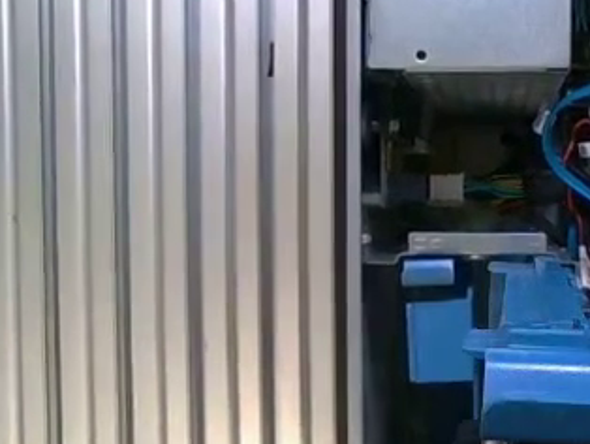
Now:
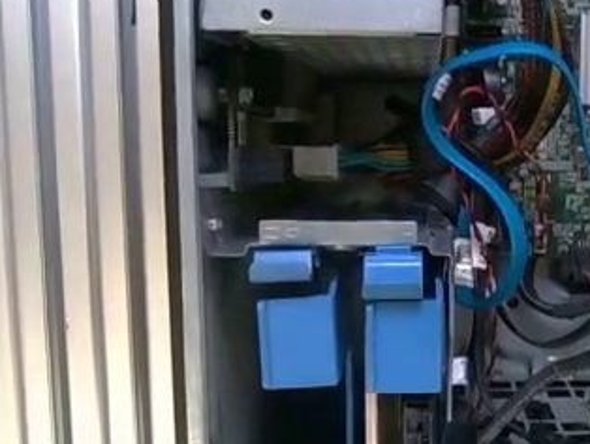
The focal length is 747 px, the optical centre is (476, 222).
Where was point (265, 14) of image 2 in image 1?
[420, 54]
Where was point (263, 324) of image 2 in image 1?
[411, 323]
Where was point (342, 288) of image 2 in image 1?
[476, 294]
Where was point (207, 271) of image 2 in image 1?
[365, 276]
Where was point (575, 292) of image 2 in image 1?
out of view
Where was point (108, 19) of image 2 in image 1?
[251, 72]
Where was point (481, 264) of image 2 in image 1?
out of view
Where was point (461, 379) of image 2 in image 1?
hidden
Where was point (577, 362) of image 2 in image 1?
out of view
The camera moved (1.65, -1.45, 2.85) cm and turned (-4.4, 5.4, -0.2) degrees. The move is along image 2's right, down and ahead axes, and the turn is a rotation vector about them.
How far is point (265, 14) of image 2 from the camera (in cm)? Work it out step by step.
Match in image 1: (420, 54)
Lens distortion: small
Corrected for the turn = (420, 54) rotated by (4.4, -5.4, 0.2) degrees = (347, -10)
Disparity in x = 347 - 265 = 82 px
Pixels from centre = 347 - 476 = -129 px
Depth = (focal length * move right - pixels from centre * move ahead) / disparity = (747 * 1.65 - (-129) * 2.85) / 82 = (1232.55 - (-367.65)) / 82 = 1600.2 / 82 = 19.5 cm
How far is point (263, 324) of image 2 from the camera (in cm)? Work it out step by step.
Match in image 1: (411, 323)
Lens distortion: small
Corrected for the turn = (411, 323) rotated by (4.4, -5.4, 0.2) degrees = (340, 266)
Disparity in x = 340 - 263 = 77 px
Pixels from centre = 340 - 476 = -136 px
Depth = (focal length * move right - pixels from centre * move ahead) / disparity = (747 * 1.65 - (-136) * 2.85) / 77 = (1232.55 - (-387.6)) / 77 = 1620.15 / 77 = 21.0 cm
